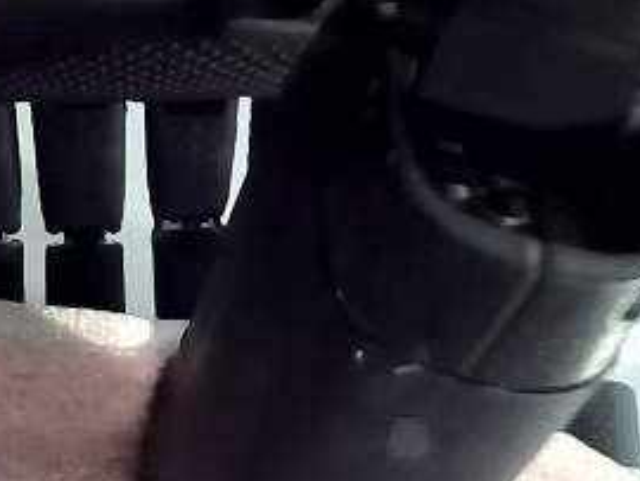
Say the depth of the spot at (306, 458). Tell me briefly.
I'd say 6.1 cm.

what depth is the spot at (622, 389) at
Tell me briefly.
Roughly 17.4 cm.

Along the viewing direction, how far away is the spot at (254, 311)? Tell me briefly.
Its depth is about 6.0 cm.

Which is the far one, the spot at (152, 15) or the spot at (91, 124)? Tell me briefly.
Looks like the spot at (91, 124).

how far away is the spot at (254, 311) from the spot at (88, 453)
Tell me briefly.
Just about 3.6 cm.

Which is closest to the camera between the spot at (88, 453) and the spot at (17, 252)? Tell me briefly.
The spot at (88, 453) is the nearer one.

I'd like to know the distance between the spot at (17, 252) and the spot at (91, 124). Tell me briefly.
I get 2.3 cm.

